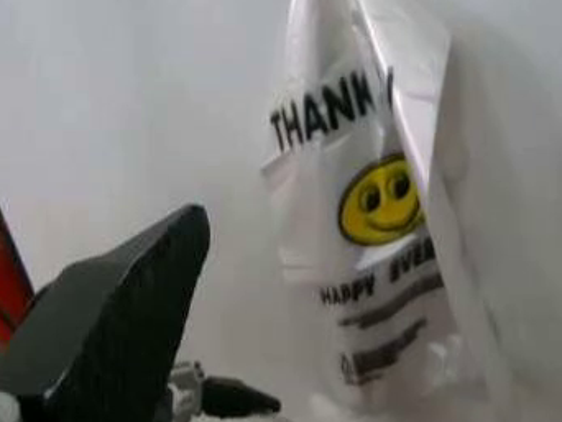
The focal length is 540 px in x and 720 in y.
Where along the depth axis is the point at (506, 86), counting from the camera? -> 431 millimeters.
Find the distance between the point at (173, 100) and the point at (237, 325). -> 234 millimeters.
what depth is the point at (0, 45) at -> 881 millimeters.
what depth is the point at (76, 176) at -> 864 millimeters.
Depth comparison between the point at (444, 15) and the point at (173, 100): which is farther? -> The point at (173, 100).
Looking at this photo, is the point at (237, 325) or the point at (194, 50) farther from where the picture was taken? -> The point at (237, 325).
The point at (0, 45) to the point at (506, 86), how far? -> 763 millimeters.
